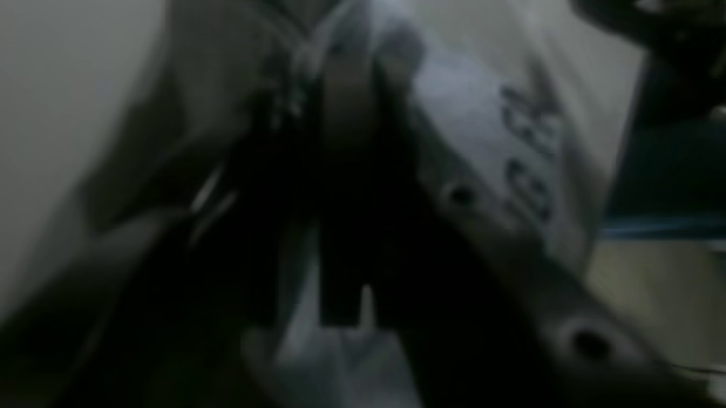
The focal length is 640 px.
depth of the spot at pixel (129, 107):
0.19 meters
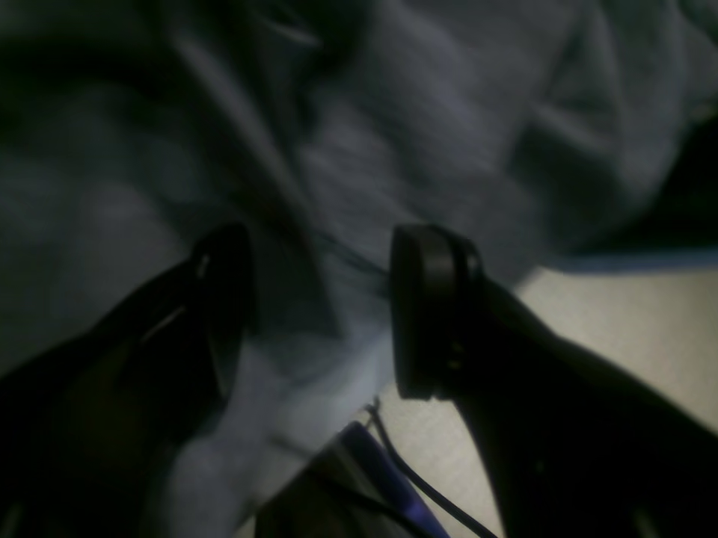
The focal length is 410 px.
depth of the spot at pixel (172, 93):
0.11 meters
